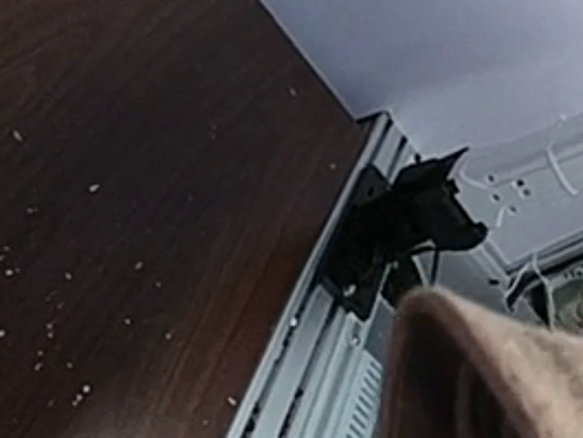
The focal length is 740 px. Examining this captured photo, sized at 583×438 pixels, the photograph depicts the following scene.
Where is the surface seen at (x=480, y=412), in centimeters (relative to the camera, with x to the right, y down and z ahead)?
(2.0, 2.2, 7.9)

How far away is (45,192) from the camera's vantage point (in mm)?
502

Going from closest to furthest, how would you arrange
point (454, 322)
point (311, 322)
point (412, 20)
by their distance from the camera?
point (454, 322) → point (311, 322) → point (412, 20)

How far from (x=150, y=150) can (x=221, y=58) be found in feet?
0.539

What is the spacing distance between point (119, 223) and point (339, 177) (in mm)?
306

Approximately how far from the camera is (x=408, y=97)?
89.9 centimetres

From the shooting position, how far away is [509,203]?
0.639m

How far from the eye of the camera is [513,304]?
37.26 inches

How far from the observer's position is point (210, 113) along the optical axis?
26.42 inches

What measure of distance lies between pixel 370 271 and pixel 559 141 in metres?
0.229

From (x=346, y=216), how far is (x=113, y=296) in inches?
12.31

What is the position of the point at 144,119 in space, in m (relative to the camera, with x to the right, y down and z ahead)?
(-0.123, -0.079, 0.605)

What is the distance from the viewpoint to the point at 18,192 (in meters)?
0.485

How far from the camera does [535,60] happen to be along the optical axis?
816 millimetres

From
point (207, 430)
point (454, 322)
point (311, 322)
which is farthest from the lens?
point (311, 322)

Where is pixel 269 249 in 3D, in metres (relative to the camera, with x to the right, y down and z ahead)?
(-0.019, 0.027, 0.654)

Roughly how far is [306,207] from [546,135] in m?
0.240

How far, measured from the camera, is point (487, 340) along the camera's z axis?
0.076 m

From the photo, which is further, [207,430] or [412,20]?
[412,20]

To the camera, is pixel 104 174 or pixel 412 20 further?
pixel 412 20

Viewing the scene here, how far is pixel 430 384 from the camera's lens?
0.083 m

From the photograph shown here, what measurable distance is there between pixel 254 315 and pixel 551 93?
465 millimetres
